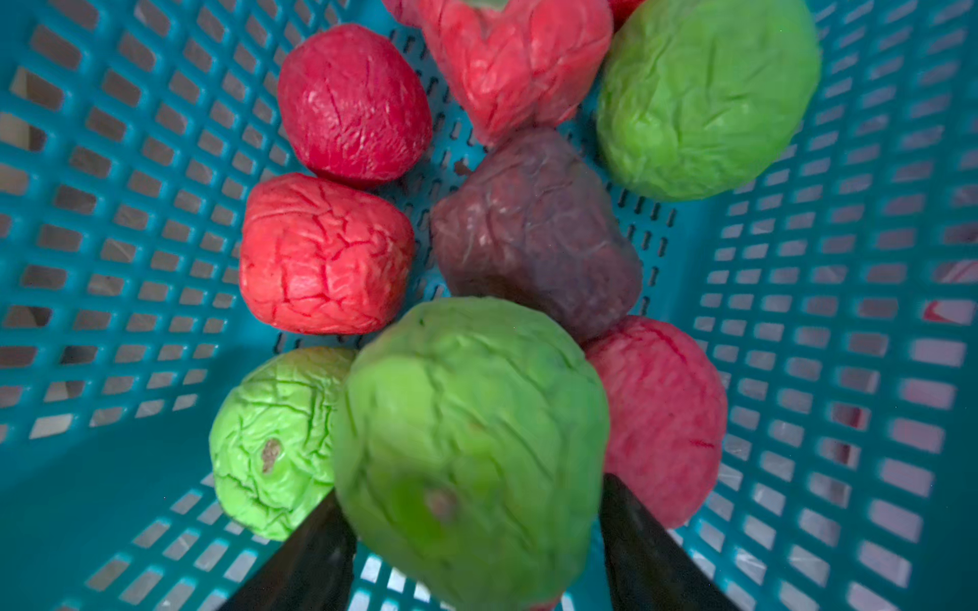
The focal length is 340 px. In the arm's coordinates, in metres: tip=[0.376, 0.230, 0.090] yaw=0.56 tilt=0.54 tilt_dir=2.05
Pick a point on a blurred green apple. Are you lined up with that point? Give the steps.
Blurred green apple: pixel (466, 438)
Spot straight below the gripper: (481, 495)
Error right in the image: about -0.005 m
Error up in the image: about 0.023 m
Image right, in the arm's axes = (cos(yaw), sin(yaw)) = (cos(0.56), sin(0.56)) = (0.847, 0.531)
Image up, in the arm's axes = (-sin(yaw), cos(yaw)) = (-0.531, 0.847)
Move = error right * image right + error up * image up = -0.005 * (0.847, 0.531) + 0.023 * (-0.531, 0.847) = (-0.016, 0.017) m
Goal = tip + move = (0.376, 0.230) + (-0.016, 0.017) = (0.360, 0.247) m
Distance to move = sqrt((-0.016)^2 + 0.017^2) = 0.023 m
Lined up (within 0.02 m)? 0.023 >= 0.02, so no
